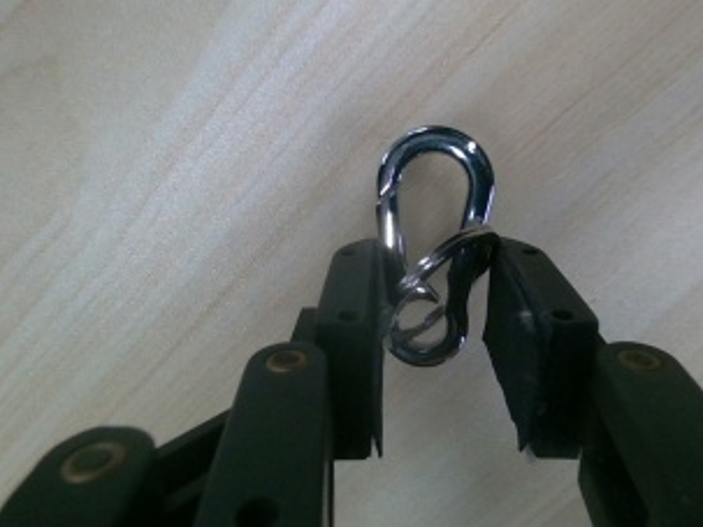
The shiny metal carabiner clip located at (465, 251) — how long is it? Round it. 5 cm.
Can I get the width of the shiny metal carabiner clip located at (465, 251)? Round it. 2 cm.
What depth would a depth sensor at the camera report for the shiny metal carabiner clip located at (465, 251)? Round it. 10 cm.
